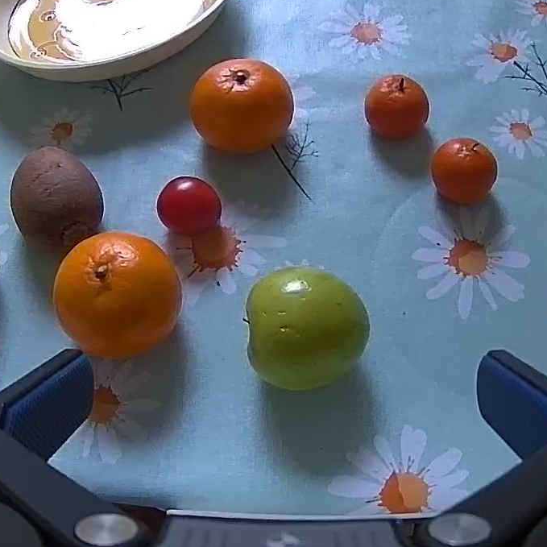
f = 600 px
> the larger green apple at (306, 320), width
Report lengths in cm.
Just about 5.1 centimeters.
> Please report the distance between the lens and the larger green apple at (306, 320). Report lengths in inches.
I'd say 9.5 inches.
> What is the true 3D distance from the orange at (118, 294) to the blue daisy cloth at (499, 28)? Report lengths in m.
Straight line: 0.325 meters.
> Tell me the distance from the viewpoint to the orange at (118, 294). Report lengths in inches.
It's roughly 9.9 inches from the lens.
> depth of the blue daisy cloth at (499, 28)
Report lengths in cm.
Roughly 40.4 centimeters from the viewpoint.
